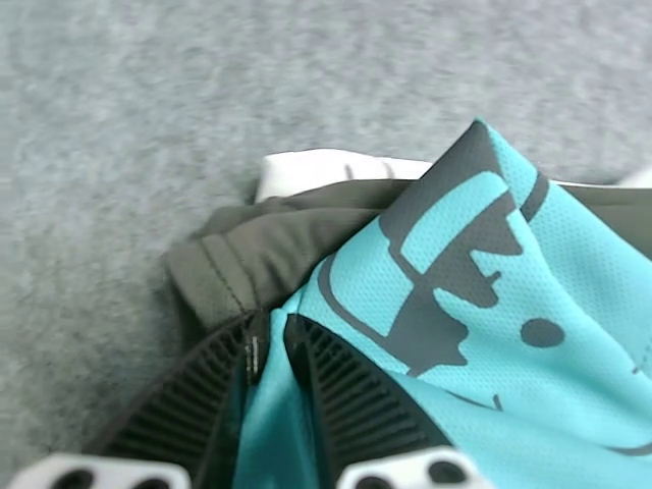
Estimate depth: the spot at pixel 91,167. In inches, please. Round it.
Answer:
8 in.
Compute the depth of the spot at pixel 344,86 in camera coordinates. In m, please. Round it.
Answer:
0.19 m.
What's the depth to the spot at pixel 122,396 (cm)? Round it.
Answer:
20 cm.
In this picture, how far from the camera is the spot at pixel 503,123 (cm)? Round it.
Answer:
19 cm.
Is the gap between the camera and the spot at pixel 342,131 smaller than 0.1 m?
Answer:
No.
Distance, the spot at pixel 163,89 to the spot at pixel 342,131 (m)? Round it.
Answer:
0.08 m.
